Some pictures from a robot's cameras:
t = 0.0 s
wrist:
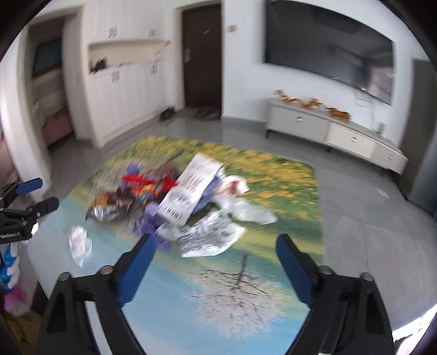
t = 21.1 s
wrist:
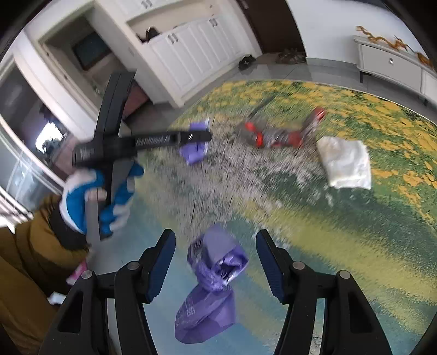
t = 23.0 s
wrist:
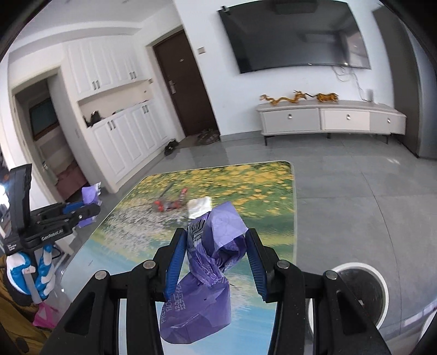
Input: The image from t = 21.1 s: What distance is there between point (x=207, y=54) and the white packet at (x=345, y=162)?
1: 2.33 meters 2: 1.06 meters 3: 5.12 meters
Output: 1
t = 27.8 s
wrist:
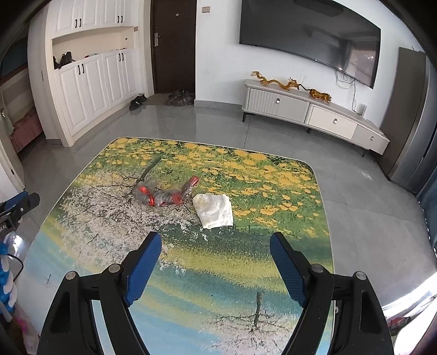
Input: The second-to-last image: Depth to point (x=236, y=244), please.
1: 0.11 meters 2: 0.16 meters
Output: 1
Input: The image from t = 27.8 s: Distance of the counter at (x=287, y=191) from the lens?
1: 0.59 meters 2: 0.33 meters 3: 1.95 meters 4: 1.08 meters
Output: 2
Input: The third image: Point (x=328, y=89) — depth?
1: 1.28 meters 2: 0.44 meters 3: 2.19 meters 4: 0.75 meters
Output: 1
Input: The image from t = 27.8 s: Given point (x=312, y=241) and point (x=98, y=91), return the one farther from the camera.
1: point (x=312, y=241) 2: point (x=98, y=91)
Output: 2
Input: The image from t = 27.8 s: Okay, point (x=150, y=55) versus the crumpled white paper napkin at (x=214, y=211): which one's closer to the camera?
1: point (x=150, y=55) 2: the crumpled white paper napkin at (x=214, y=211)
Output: 2
